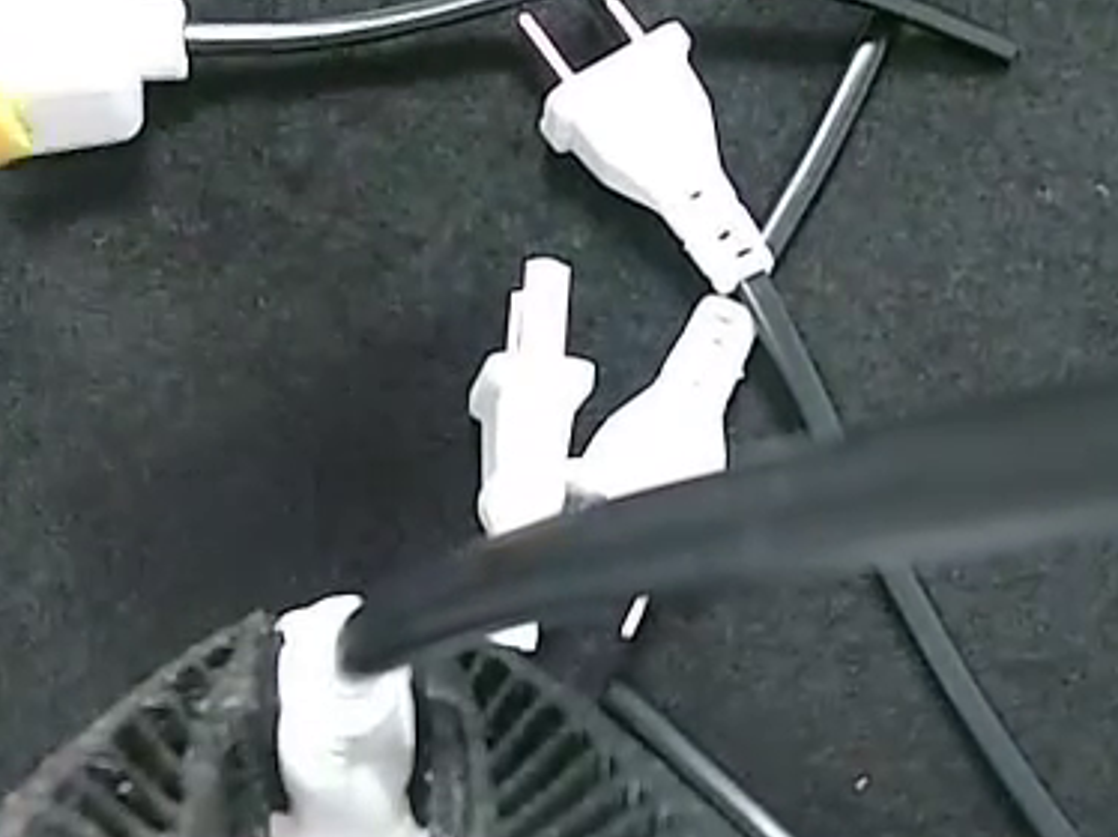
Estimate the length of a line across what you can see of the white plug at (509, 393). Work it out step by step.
Real size: about 1.5 cm
Opposite edges: (472, 384), (577, 410)
Size in the image = sqrt((577 - 472)^2 + (410 - 384)^2) = 108 px
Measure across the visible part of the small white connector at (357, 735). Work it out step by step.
Real size: about 1.2 cm
Opposite edges: (279, 735), (414, 735)
Size in the image = 414 - 279 = 135 px
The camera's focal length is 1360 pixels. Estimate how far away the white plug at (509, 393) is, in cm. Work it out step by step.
Depth = focal length * real size / size in the image = 1360 * 1.5 / 108 = 18.9 cm
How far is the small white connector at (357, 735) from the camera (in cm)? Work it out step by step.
Depth = focal length * real size / size in the image = 1360 * 1.2 / 135 = 12.1 cm
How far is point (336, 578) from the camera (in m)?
0.194
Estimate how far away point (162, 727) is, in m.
0.112
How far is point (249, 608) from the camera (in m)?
0.194
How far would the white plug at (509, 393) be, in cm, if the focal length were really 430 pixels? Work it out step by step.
Depth = focal length * real size / size in the image = 430 * 1.5 / 108 = 6.0 cm
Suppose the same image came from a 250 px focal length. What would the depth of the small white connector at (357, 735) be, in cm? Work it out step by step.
Depth = focal length * real size / size in the image = 250 * 1.2 / 135 = 2.2 cm
